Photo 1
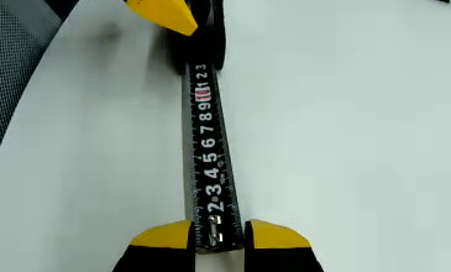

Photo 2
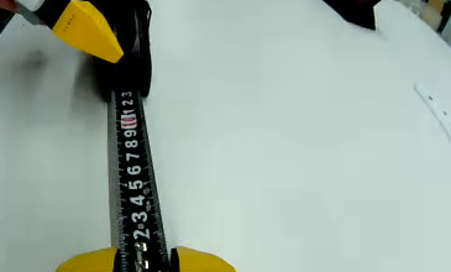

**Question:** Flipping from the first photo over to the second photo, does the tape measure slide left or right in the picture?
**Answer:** left

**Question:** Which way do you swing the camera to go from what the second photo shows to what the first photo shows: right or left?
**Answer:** left

